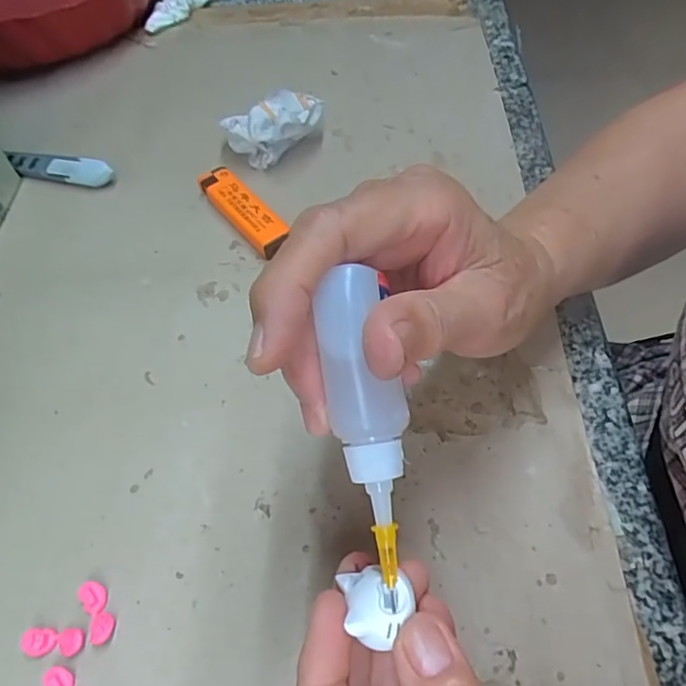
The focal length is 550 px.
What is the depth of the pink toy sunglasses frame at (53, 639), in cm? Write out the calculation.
Edge pixels: (20, 642), (84, 642)
Actual size: about 2.5 cm
Size in the image = 84 - 20 = 64 px
Distance from the camera = focal length * actual size / size in the image = 550 * 2.5 / 64 = 21.5 cm
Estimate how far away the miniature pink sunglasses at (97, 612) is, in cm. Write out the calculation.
Edge pixels: (89, 580), (105, 643)
Actual size: about 2.6 cm
Size in the image = sqrt((105 - 89)^2 + (643 - 580)^2) = 65 px
Distance from the camera = focal length * actual size / size in the image = 550 * 2.6 / 65 = 22.0 cm
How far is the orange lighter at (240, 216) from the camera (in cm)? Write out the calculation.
Edge pixels: (206, 173), (279, 247)
Actual size: about 6.5 cm
Size in the image = sqrt((279 - 206)^2 + (247 - 173)^2) = 104 px
Distance from the camera = focal length * actual size / size in the image = 550 * 6.5 / 104 = 34.4 cm
